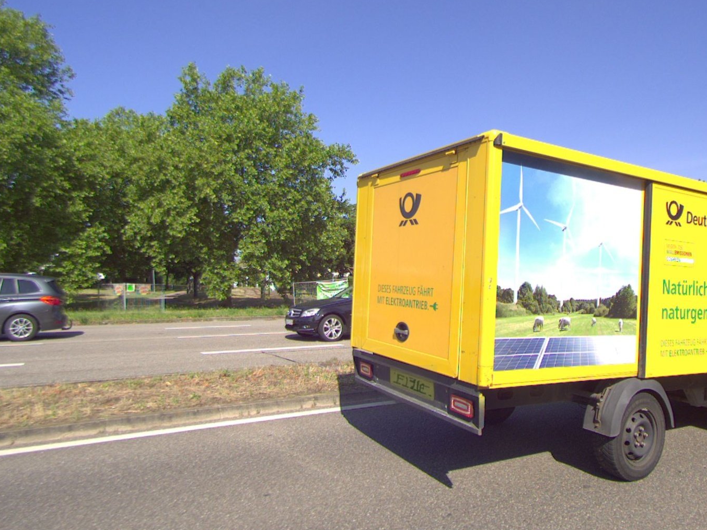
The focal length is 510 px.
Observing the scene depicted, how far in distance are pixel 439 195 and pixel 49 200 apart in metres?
30.5

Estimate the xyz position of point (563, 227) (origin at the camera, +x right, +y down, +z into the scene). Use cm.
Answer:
(136, -23, 322)

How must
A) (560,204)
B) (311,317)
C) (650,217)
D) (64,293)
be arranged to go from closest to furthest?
1. (311,317)
2. (560,204)
3. (650,217)
4. (64,293)

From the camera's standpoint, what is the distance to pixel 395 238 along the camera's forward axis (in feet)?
9.05

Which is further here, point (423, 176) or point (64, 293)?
point (64, 293)

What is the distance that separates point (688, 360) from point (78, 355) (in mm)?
9184

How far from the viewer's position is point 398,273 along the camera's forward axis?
277 centimetres

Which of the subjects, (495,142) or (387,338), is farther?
(495,142)

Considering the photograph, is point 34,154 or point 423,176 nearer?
point 423,176

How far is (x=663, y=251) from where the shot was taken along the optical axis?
12.3ft

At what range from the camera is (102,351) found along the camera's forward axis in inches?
389

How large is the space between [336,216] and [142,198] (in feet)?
95.9

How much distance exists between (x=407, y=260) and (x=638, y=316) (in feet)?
6.64

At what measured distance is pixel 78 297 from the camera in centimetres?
1372

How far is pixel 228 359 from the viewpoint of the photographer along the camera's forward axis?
27.9 ft

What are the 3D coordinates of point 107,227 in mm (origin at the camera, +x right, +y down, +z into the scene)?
(-14588, -2124, 31919)

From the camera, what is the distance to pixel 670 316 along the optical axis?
3823 mm

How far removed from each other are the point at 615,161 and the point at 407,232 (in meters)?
1.81

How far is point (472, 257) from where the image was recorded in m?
2.98

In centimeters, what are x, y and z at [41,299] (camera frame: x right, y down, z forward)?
(-751, 81, 1306)

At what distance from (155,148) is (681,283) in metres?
28.8

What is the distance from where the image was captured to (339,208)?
101 inches

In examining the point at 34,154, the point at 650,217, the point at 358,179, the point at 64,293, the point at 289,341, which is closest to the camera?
the point at 358,179
